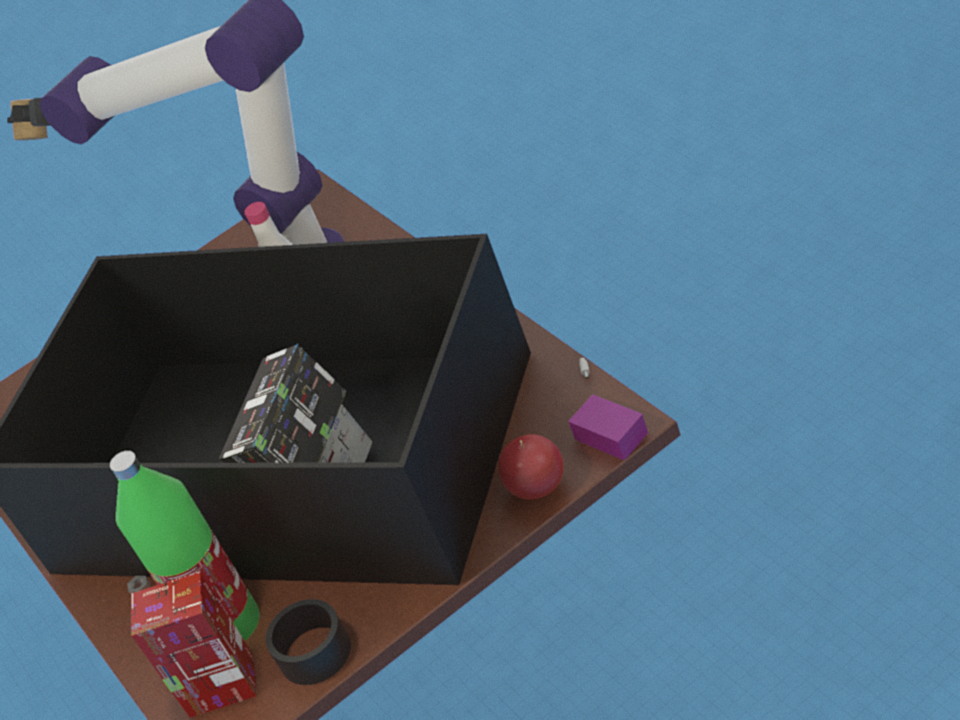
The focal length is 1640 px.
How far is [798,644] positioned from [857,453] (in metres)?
0.43

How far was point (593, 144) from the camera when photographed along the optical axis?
394.2cm

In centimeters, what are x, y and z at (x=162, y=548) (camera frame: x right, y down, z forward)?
(-36.8, 21.9, 190.3)

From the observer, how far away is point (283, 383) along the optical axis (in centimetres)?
203.1

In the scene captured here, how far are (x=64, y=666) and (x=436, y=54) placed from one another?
2004mm

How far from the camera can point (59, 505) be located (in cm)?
209.4

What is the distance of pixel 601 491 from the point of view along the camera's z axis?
6.802 ft

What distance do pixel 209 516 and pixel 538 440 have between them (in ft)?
1.37

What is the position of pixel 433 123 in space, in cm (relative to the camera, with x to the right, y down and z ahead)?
(-11.9, -60.6, 420.2)

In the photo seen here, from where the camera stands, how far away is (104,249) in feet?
13.85

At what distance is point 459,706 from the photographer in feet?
9.44

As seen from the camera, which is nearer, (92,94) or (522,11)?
(92,94)

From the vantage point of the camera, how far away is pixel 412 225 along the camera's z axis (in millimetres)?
3917

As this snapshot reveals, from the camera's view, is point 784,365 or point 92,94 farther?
point 784,365

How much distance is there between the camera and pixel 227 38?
2.15 meters

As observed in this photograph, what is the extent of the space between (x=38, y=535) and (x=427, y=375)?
0.56 meters
